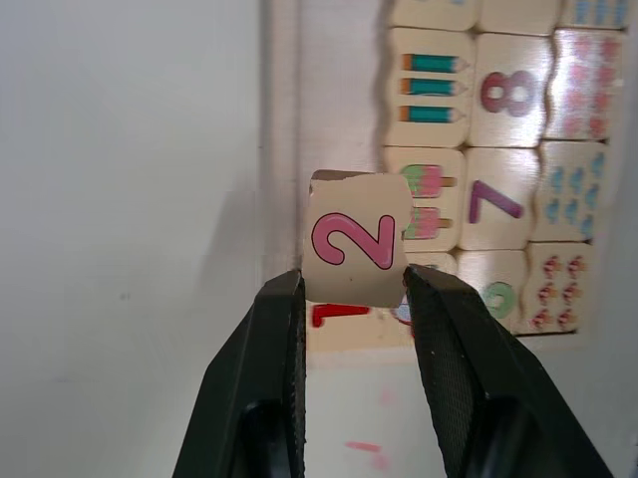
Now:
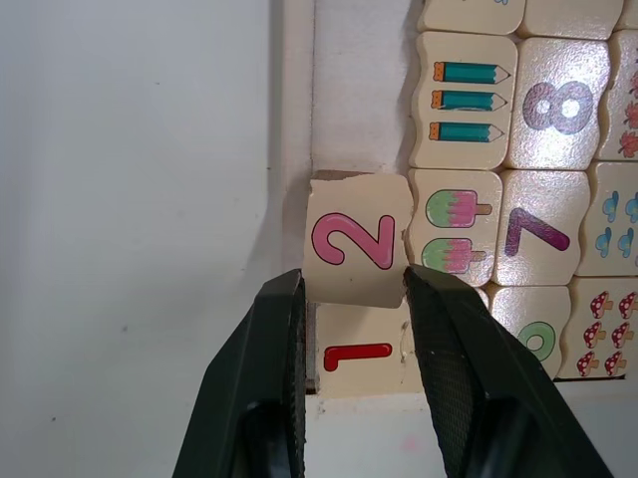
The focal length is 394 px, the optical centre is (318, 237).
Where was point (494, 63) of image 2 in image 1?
[455, 55]
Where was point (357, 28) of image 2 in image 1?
[335, 24]
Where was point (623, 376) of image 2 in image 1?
[574, 331]
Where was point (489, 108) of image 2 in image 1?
[452, 93]
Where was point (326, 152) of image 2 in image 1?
[310, 133]
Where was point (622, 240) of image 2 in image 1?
[568, 209]
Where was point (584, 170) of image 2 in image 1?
[534, 148]
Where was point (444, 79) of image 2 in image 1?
[412, 68]
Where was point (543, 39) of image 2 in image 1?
[495, 35]
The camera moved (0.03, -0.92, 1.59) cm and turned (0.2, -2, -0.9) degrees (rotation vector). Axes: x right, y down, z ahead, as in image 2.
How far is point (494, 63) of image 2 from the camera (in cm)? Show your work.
In image 1: (455, 55)
Lens distortion: small
Without the rotation = (455, 55) rotated by (-0.2, 2, 0.9) degrees = (473, 57)
Parallax in x = 473 - 494 = -21 px
Pixels from centre = 473 - 318 = 155 px
Depth = (focal length * move right - pixels from centre * move ahead) / parallax = (394 * 0.03 - 155 * 1.59) / (-21) = (11.82 - 246.45) / (-21) = -234.63 / (-21) = 11.2 cm
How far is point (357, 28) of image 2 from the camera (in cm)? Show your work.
In image 1: (335, 24)
Lens distortion: small
Without the rotation = (335, 24) rotated by (-0.2, 2, 0.9) degrees = (352, 26)
Parallax in x = 352 - 357 = -5 px, too small to triangulate
Depth by eye: about 10.2 cm
